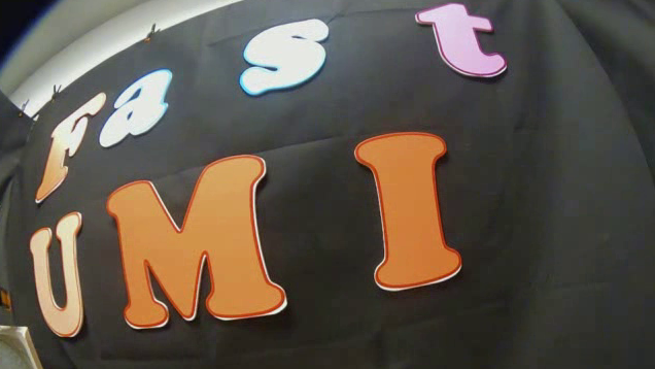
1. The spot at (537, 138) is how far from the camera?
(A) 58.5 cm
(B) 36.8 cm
(A)
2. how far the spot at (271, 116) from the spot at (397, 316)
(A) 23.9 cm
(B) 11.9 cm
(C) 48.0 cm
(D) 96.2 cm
(C)
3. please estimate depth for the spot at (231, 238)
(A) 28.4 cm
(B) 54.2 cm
(B)
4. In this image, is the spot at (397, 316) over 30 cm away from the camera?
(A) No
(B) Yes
(B)
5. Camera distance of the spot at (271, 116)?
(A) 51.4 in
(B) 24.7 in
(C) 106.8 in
(B)
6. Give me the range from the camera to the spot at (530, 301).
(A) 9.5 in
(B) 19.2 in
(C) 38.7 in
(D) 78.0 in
(B)
